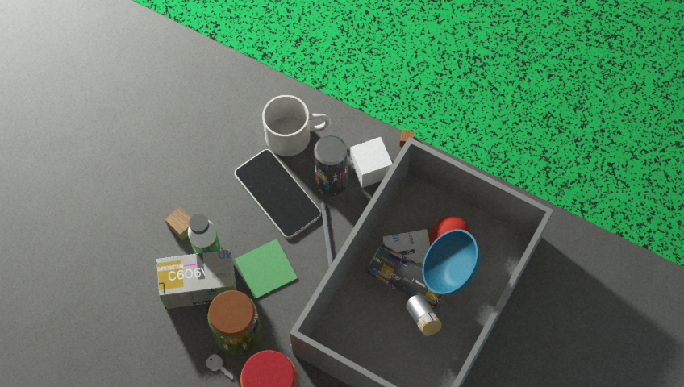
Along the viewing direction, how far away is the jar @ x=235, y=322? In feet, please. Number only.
5.7
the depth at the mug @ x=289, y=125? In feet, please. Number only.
6.5
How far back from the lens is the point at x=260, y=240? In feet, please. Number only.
6.3
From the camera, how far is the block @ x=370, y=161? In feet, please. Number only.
6.2
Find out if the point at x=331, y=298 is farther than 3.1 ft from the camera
Yes
